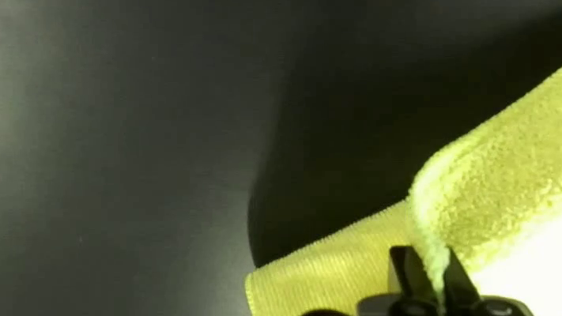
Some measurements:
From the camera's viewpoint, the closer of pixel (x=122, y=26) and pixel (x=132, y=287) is pixel (x=122, y=26).
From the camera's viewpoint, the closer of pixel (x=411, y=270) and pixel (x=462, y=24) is pixel (x=411, y=270).
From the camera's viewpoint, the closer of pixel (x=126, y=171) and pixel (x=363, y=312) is pixel (x=363, y=312).
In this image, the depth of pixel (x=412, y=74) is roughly 22.4 cm.
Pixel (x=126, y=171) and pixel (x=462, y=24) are 14.5 cm apart.
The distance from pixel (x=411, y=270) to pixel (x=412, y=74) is 9.9 cm.
